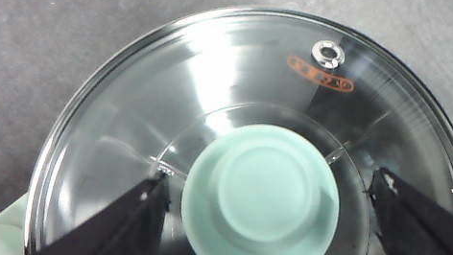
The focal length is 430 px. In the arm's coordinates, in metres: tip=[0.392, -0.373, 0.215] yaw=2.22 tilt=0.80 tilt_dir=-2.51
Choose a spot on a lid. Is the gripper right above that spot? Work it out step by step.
Lid: pixel (211, 74)
Going straight down, the gripper lands at: (274, 183)
Gap right in the image ~ -0.024 m
Gap up in the image ~ 0.051 m
Image right, in the arm's axes = (cos(yaw), sin(yaw)) = (cos(2.22), sin(2.22)) = (-0.605, 0.797)
Image up, in the arm's axes = (-sin(yaw), cos(yaw)) = (-0.797, -0.605)
Move = gap right * image right + gap up * image up = -0.024 * (-0.605, 0.797) + 0.051 * (-0.797, -0.605) = (-0.026, -0.050) m
Goal = tip + move = (0.392, -0.373) + (-0.026, -0.050) = (0.366, -0.423) m
Length of the move = sqrt((-0.026)**2 + (-0.050)**2) = 0.056 m
Lined up (within 0.02 m)? 0.056 >= 0.02, so no
